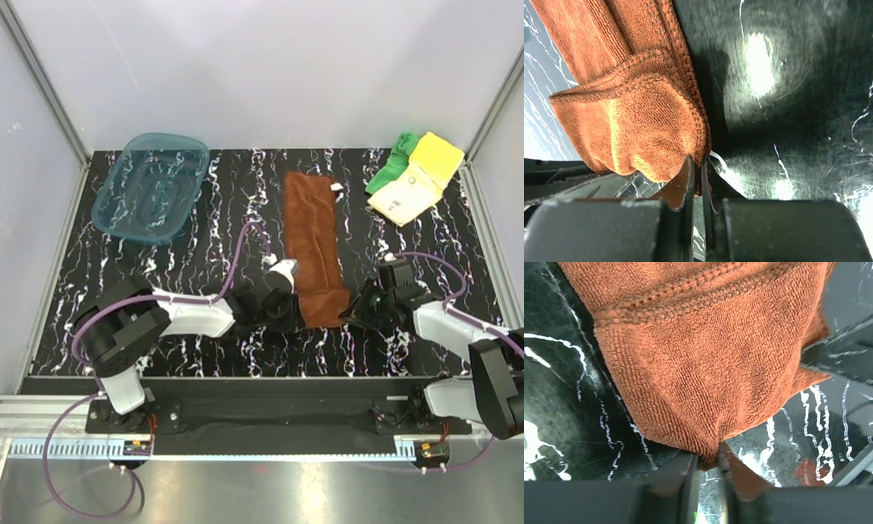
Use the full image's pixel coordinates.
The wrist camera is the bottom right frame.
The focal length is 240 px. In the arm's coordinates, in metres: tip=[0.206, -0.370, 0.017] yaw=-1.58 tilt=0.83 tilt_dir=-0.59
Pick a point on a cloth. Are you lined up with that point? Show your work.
Cloth: at (704, 368)
Where the gripper would land if lowered vertically: (702, 442)
Error right in the image ≈ -0.008 m
Error up in the image ≈ 0.047 m
Image right, in the arm's axes = (cos(yaw), sin(yaw)) = (cos(-1.58), sin(-1.58)) = (-0.009, -1.000)
Image up, in the arm's axes = (-sin(yaw), cos(yaw)) = (1.000, -0.009)
Move = error right · image right + error up · image up = -0.008 · (-0.009, -1.000) + 0.047 · (1.000, -0.009) = (0.047, 0.008) m
Goal = tip + move = (0.206, -0.370) + (0.047, 0.008) = (0.253, -0.362) m
Distance to move = √(0.047² + 0.008²) = 0.048 m
Lined up (within 0.02 m)? 0.048 ≥ 0.02, so no
